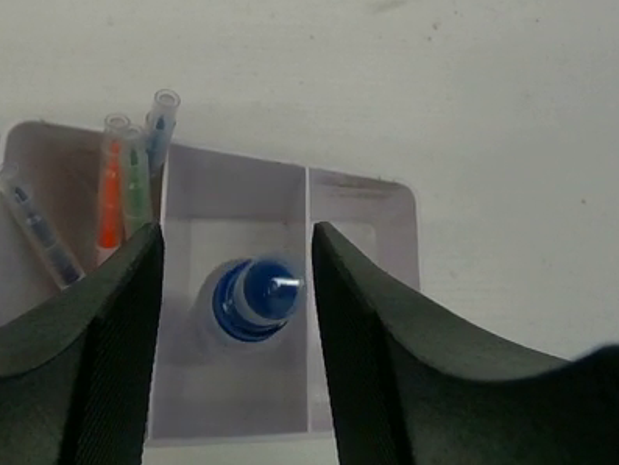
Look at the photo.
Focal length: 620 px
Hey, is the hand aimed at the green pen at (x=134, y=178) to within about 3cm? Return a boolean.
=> False
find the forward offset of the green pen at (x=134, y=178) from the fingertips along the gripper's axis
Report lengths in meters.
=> 0.039m.
